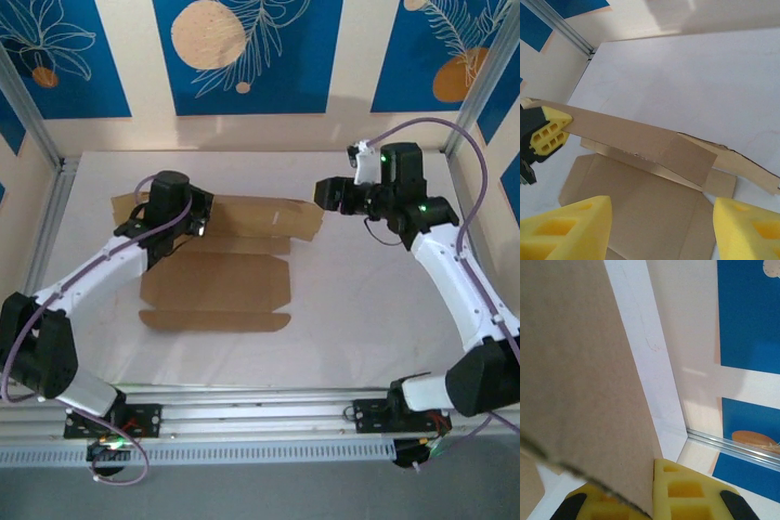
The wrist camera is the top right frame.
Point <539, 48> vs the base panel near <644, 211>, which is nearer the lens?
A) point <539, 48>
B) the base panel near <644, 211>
B)
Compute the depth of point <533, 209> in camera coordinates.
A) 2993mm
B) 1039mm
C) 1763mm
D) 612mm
D)
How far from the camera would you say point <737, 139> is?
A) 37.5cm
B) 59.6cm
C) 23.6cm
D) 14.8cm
A)
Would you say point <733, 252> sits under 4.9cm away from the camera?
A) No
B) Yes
A)
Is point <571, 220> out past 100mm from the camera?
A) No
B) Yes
A)
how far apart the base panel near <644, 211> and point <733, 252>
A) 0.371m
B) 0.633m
A)
